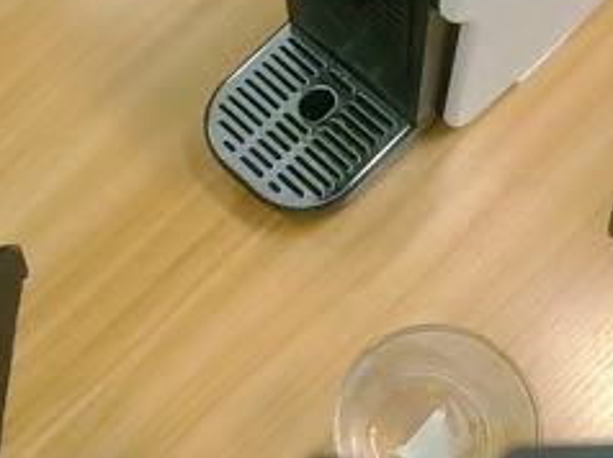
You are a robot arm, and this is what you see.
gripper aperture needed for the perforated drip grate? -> ~8.0 cm.
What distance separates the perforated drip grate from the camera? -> ~36.1 cm.
